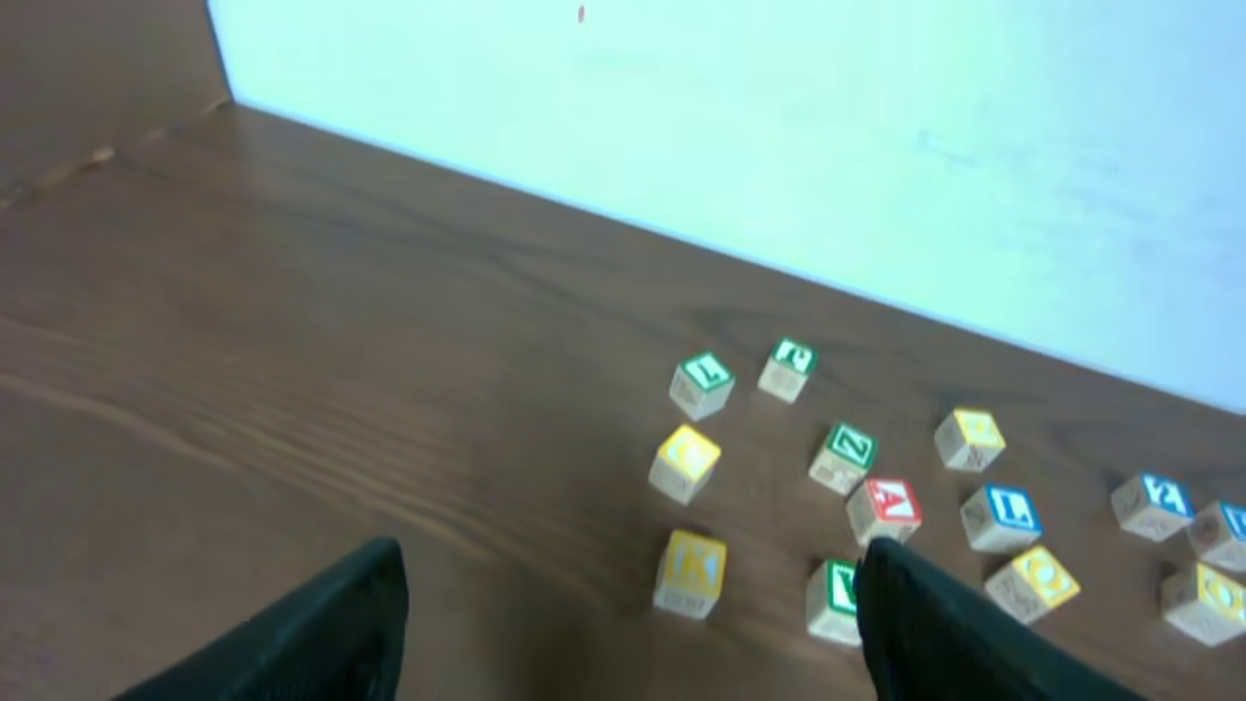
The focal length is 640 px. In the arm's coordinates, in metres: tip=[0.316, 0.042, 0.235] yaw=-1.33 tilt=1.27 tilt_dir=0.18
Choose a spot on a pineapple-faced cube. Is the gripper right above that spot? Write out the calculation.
Pineapple-faced cube: at (842, 466)
Spot straight below the gripper: below the image
Error right in the image ≈ 0.180 m
Error up in the image ≈ 0.195 m
Image right, in the arm's axes = (cos(yaw), sin(yaw)) = (cos(-1.33), sin(-1.33)) = (0.238, -0.971)
Image up, in the arm's axes = (-sin(yaw), cos(yaw)) = (0.971, 0.238)
Move = error right * image right + error up * image up = 0.180 * (0.238, -0.971) + 0.195 * (0.971, 0.238) = (0.232, -0.128) m
Goal = tip + move = (0.316, 0.042) + (0.232, -0.128) = (0.548, -0.086) m
Length of the move = sqrt(0.232^2 + (-0.128)^2) = 0.265 m
Lined up (within 0.02 m)? 0.265 >= 0.02, so no
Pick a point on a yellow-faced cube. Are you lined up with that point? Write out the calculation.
Yellow-faced cube: at (682, 470)
Spot straight below the gripper: below the image
Error right in the image ≈ 0.074 m
Error up in the image ≈ 0.174 m
Image right, in the arm's axes = (cos(yaw), sin(yaw)) = (cos(-1.33), sin(-1.33)) = (0.238, -0.971)
Image up, in the arm's axes = (-sin(yaw), cos(yaw)) = (0.971, 0.238)
Move = error right * image right + error up * image up = 0.074 * (0.238, -0.971) + 0.174 * (0.971, 0.238) = (0.187, -0.030) m
Goal = tip + move = (0.316, 0.042) + (0.187, -0.030) = (0.503, 0.012) m
Length of the move = sqrt(0.187^2 + (-0.030)^2) = 0.189 m
Lined up (within 0.02 m)? 0.189 >= 0.02, so no
